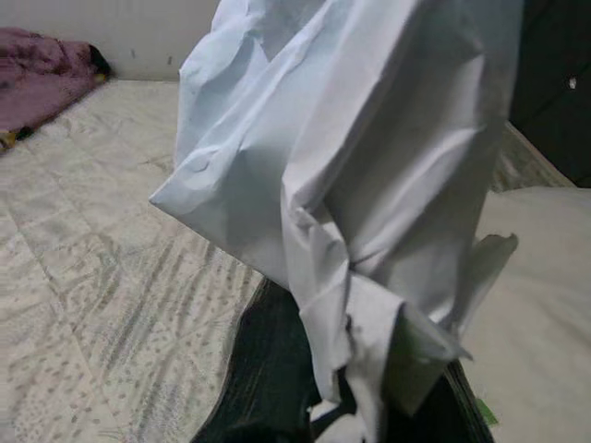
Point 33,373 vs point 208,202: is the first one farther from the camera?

yes

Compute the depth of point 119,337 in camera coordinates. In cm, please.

48.4 centimetres

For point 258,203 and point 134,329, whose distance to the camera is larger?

point 134,329

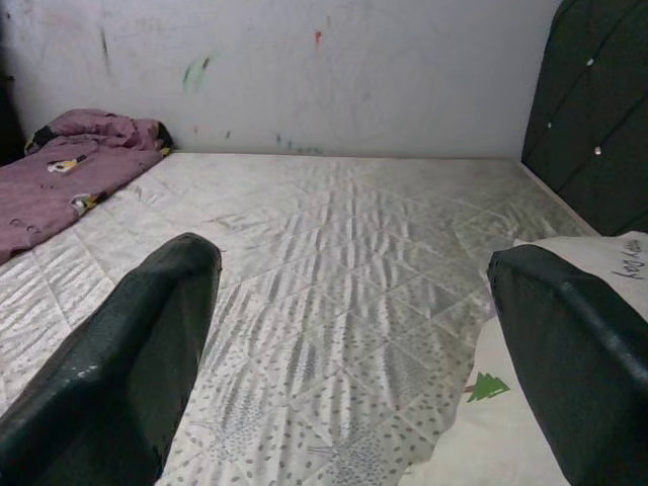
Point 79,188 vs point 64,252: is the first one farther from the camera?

yes

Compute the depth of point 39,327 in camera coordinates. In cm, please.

67.8 centimetres

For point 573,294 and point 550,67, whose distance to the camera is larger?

point 550,67

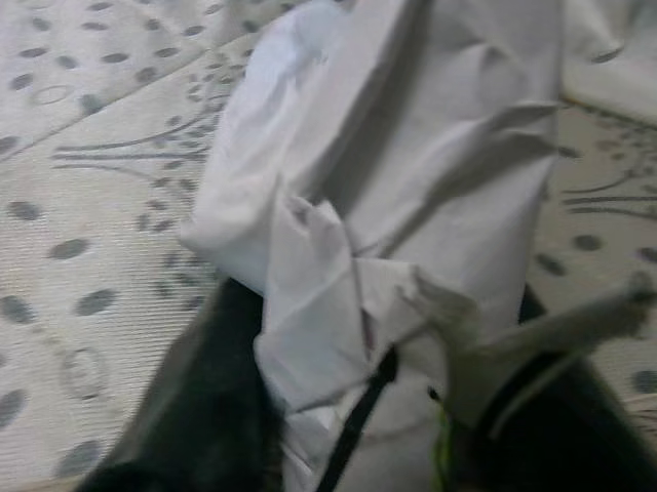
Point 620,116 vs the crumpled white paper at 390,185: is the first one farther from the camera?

yes

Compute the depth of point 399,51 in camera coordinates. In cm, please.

6.3 centimetres

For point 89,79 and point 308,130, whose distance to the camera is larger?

point 89,79

